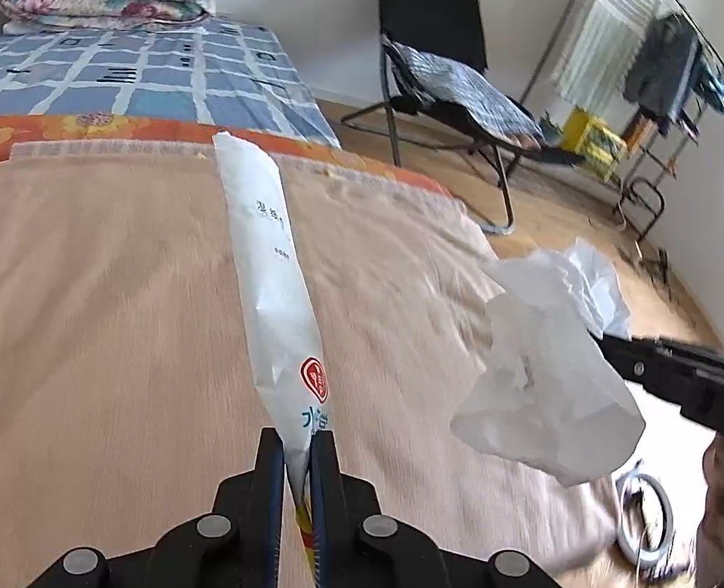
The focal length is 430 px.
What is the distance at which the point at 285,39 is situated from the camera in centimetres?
162.2

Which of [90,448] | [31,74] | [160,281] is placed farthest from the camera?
[31,74]

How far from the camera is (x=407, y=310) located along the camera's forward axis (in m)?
0.430

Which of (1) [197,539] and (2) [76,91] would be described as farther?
(2) [76,91]

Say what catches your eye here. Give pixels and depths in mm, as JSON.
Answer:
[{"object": "tan blanket", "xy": [69, 340], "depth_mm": 256}, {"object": "long white wrapper", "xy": [274, 283], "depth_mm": 134}]

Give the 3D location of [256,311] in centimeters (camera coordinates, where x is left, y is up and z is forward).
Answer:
(3.1, -0.5, 12.5)

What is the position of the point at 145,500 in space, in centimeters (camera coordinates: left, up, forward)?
(12.6, -12.3, 21.0)

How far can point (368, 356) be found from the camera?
365mm

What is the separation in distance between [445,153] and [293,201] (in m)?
1.619

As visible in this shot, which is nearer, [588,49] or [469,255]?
[469,255]

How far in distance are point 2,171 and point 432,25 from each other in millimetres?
1647

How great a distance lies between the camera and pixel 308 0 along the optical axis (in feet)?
4.974

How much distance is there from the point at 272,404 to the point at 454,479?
0.254 metres

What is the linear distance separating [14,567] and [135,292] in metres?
0.227

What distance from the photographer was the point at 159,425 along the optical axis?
0.808 ft

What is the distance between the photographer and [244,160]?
15.3 centimetres

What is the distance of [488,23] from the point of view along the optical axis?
1.724m

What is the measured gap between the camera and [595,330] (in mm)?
169
